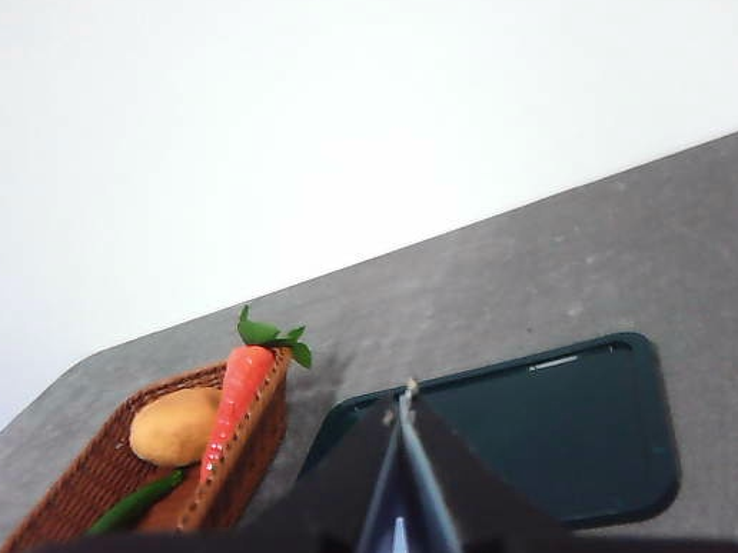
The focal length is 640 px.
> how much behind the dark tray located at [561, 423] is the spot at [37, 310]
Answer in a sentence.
The camera's distance to the spot at [37, 310] is greater than its distance to the dark tray located at [561, 423] by 612 millimetres.
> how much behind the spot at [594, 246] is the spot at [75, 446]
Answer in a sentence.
The camera's distance to the spot at [75, 446] is greater than its distance to the spot at [594, 246] by 167 millimetres.
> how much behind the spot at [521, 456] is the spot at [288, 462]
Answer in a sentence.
The camera's distance to the spot at [288, 462] is greater than its distance to the spot at [521, 456] by 127 millimetres.
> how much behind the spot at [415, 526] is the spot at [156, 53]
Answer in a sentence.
The camera's distance to the spot at [156, 53] is greater than its distance to the spot at [415, 526] by 691 millimetres.
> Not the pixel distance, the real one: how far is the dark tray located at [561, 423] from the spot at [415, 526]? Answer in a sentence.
Taking depth into account, the dark tray located at [561, 423] and the spot at [415, 526] are 333 millimetres apart.
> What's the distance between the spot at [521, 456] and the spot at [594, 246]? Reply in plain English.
Straight-line distance, the spot at [521, 456] to the spot at [594, 246]: 276 millimetres.
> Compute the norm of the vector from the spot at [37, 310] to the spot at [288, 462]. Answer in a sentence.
The segment joining the spot at [37, 310] and the spot at [288, 462] has a length of 671 millimetres.
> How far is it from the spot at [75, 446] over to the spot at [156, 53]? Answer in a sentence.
The actual distance between the spot at [75, 446] and the spot at [156, 53] is close to 479 millimetres.
